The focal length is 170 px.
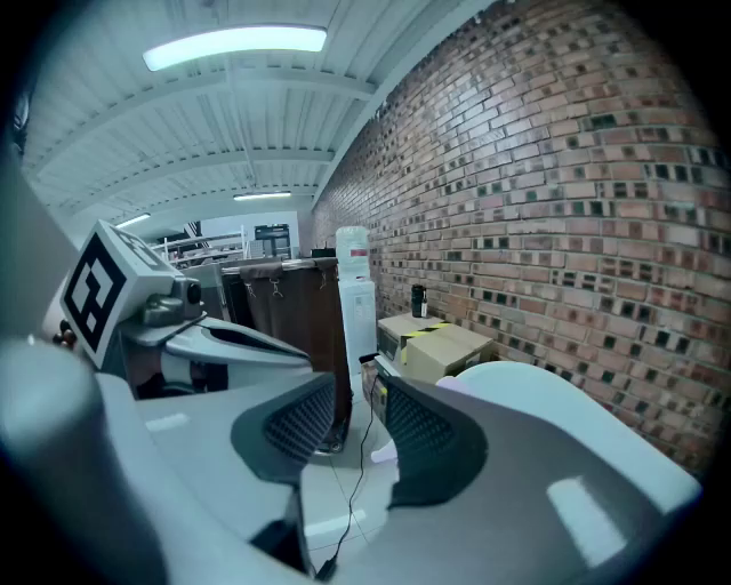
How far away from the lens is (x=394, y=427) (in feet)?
0.28

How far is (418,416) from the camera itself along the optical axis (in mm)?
68

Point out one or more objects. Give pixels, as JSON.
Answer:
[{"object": "thin black cable", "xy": [356, 486]}]

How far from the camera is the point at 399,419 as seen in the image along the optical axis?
0.08 metres
